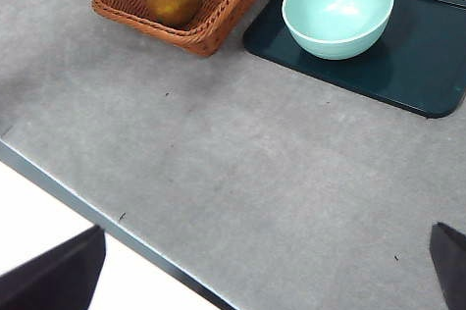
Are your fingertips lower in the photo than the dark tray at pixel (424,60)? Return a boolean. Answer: True
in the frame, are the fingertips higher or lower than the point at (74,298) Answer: Higher
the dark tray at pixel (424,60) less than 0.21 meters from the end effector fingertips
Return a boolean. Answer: False
